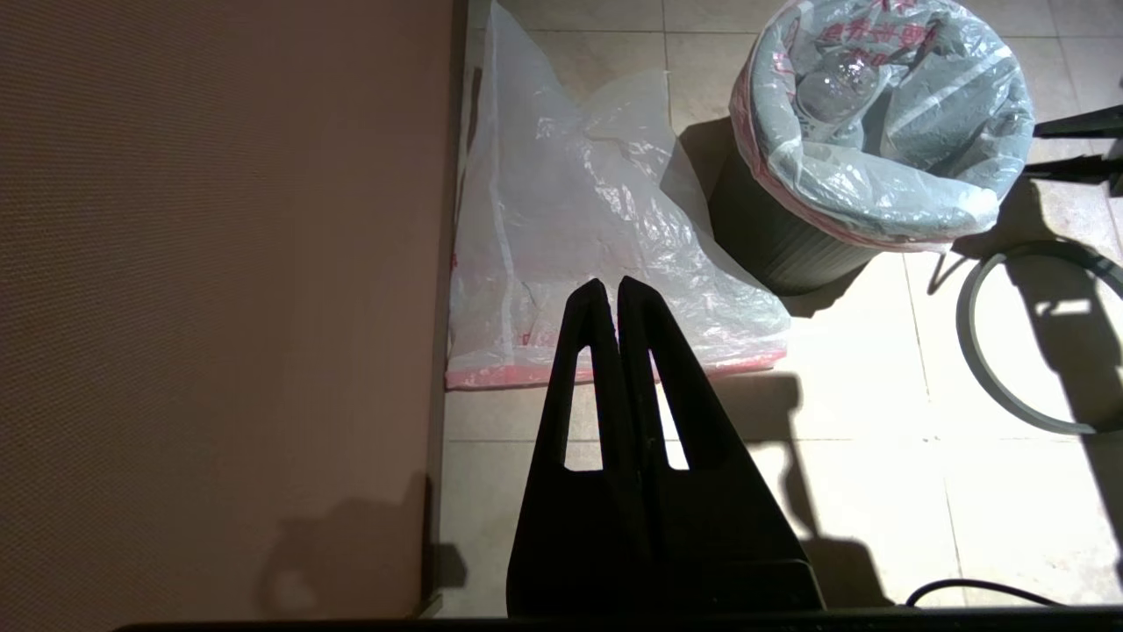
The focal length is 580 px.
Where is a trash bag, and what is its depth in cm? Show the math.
Pixel: (895, 178)
Opposite edges: (733, 125), (1033, 125)
Size in pixels = 1033 - 733 = 300 px
Actual size ≈ 26.0 cm
Distance from the camera = focal length * actual size / size in pixels = 580 * 26.0 / 300 = 50.3 cm
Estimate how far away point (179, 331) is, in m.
0.230
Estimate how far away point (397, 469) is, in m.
0.515
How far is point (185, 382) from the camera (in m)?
0.235
